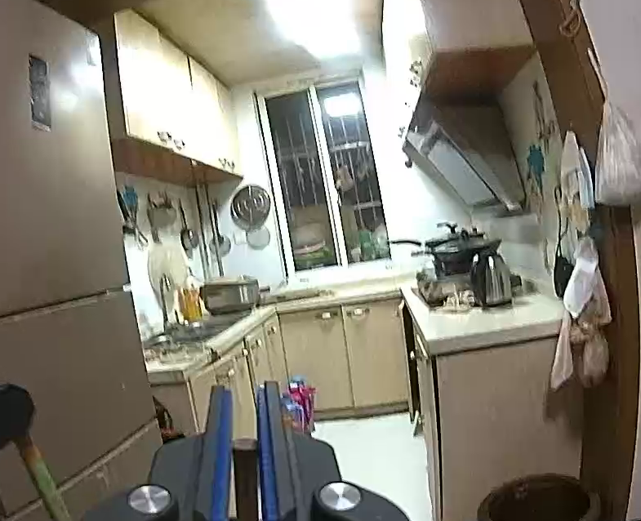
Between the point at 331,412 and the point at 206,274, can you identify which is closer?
the point at 331,412

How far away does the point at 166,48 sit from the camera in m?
2.32

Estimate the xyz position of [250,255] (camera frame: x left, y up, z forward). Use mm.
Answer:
(489, 38, 3485)

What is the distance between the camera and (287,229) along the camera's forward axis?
3578 mm

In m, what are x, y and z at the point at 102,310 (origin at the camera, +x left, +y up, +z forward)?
(0.495, -0.114, 1.064)

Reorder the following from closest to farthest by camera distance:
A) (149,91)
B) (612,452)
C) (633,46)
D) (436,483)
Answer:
1. (633,46)
2. (612,452)
3. (436,483)
4. (149,91)

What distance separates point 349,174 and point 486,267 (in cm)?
182.6

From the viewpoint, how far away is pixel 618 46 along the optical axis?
112.4 cm

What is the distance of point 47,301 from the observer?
885 mm

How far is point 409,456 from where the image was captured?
241.5 cm

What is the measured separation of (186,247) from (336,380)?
1264mm

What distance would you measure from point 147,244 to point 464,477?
196.7cm

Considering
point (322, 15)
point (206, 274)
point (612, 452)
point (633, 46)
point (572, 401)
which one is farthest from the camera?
point (206, 274)

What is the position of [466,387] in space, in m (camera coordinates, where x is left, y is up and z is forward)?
(-0.470, -0.393, 1.507)

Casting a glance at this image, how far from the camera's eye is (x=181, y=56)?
253.5 centimetres

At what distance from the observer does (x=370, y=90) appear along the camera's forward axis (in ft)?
11.22

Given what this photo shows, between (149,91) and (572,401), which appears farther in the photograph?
(149,91)

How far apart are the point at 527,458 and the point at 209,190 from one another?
2.73m

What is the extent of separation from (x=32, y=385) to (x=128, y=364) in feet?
1.12

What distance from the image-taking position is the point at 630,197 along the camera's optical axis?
110.8 centimetres

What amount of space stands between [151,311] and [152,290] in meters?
0.13

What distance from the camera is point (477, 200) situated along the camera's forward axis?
8.035 ft
